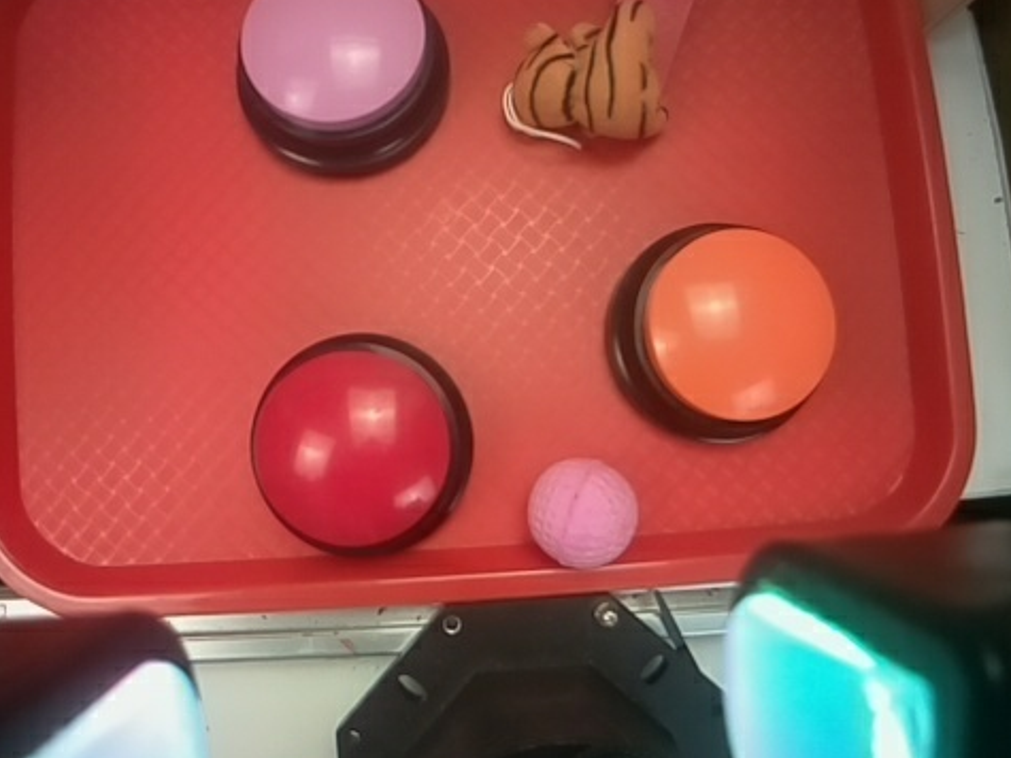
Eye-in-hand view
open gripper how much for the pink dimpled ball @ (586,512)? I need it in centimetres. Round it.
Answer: Around 4 cm
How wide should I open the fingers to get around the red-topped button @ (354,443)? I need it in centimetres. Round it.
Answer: Around 8 cm
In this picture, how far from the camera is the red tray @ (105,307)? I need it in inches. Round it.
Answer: Around 11 in
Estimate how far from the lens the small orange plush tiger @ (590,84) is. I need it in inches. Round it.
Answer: Around 10 in
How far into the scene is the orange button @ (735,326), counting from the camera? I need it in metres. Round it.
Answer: Around 0.26 m
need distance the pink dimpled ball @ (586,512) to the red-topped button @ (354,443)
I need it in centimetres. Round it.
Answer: Around 9 cm
